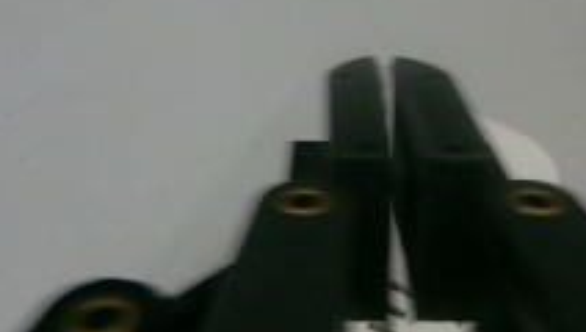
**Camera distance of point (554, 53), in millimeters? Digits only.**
252

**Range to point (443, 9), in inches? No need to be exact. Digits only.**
11

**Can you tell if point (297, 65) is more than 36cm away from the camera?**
no

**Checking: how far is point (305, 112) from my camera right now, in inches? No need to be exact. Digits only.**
9

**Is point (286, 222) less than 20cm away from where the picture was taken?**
yes

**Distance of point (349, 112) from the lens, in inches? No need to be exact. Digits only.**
4

